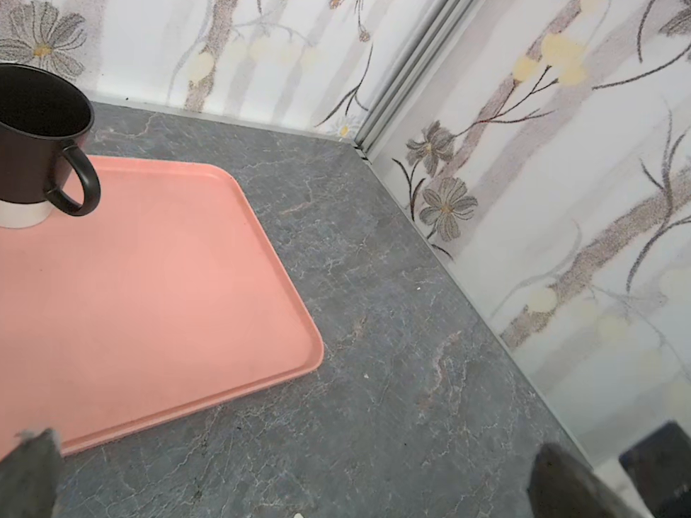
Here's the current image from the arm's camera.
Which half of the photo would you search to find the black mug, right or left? left
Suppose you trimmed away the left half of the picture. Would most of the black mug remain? no
